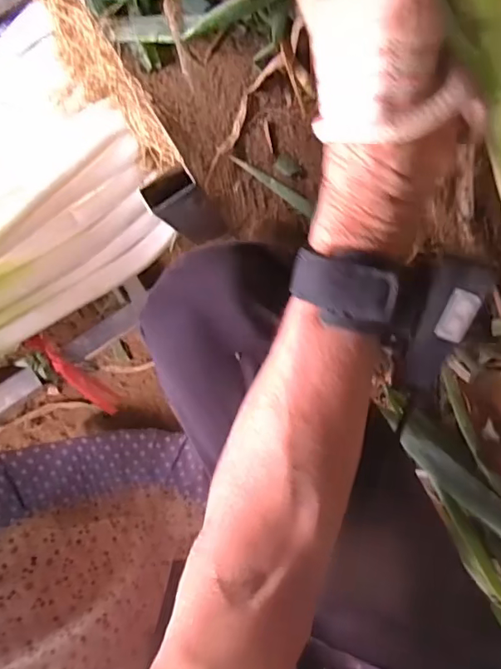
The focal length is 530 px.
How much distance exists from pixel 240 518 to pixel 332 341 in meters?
0.097

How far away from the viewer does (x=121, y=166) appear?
0.515 meters

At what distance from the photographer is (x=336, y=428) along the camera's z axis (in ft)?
0.799

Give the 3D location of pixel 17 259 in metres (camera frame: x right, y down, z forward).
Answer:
(-0.214, -0.067, 0.538)

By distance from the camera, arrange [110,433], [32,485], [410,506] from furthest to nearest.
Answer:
1. [110,433]
2. [32,485]
3. [410,506]

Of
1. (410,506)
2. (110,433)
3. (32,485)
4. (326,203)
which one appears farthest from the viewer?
(110,433)

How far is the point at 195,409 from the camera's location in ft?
0.973

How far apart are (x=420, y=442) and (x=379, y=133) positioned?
19.30 inches

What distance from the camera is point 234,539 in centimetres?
24.9

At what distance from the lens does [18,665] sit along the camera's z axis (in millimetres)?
356

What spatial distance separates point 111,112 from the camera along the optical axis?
0.516 meters

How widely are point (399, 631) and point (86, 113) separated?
0.506 m

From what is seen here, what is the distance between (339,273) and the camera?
0.738 feet

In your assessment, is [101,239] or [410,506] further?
[101,239]

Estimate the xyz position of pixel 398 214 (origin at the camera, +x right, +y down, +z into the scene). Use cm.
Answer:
(6.6, -5.1, 22.4)

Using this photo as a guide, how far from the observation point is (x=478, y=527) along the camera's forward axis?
1.876ft

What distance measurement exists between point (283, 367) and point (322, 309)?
1.32 inches

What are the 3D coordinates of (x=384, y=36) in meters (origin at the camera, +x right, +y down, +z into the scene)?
(0.049, -0.103, 0.187)

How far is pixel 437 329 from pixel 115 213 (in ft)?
1.259

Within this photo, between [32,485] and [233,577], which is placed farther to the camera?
[32,485]

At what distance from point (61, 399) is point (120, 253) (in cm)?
30.1

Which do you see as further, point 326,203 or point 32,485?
point 32,485

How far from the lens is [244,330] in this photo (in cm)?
28.0
